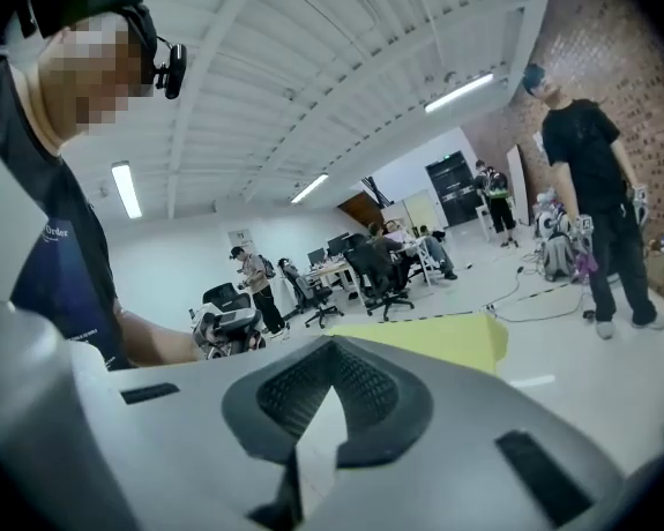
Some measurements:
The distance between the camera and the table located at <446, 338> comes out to 0.41 m.
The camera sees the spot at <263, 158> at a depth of 2.56 m.
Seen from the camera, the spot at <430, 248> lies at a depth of 2.38 m.
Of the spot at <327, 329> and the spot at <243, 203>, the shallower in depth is the spot at <327, 329>.
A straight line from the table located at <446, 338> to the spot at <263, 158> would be 3.30 m long.
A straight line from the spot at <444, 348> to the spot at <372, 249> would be 1.68 m long.
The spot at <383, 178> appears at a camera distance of 5.95 m.
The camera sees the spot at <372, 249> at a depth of 2.01 m.
